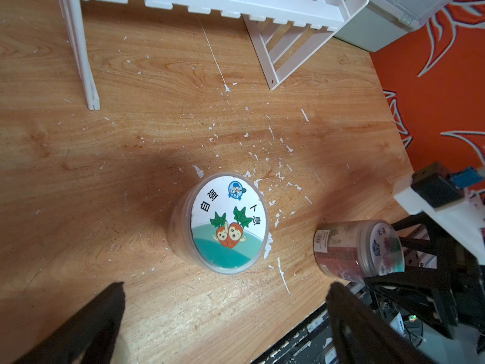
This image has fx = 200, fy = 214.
Input: Along the line the hand is pointing, how far ahead of the fingertips does the carrot-lid seed container @ column 229, row 223 lie?
Output: 8cm
